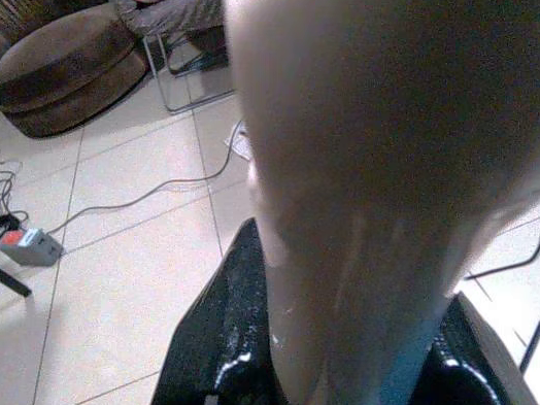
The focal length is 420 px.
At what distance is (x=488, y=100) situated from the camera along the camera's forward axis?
2.17 inches

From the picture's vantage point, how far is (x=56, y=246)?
1.351m

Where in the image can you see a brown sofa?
(46,48)

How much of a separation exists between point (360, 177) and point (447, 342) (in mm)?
28

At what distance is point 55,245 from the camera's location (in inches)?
53.06

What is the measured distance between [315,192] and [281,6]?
0.084 feet

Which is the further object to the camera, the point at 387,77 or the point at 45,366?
the point at 45,366

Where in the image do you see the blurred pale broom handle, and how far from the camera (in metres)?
(385, 162), 0.057 metres

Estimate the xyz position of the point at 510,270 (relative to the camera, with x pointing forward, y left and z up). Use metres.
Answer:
(0.865, -0.514, -0.145)

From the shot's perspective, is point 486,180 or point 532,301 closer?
point 486,180

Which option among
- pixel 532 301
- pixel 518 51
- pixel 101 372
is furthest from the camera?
pixel 101 372

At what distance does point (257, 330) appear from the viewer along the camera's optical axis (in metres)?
0.059

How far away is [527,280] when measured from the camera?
2.758ft

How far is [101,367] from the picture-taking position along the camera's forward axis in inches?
40.07

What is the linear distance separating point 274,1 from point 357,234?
0.111 ft

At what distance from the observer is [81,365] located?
1041 millimetres

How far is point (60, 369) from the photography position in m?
1.057

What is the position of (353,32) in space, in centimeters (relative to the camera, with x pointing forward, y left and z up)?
(5.4, -1.1, 2.2)
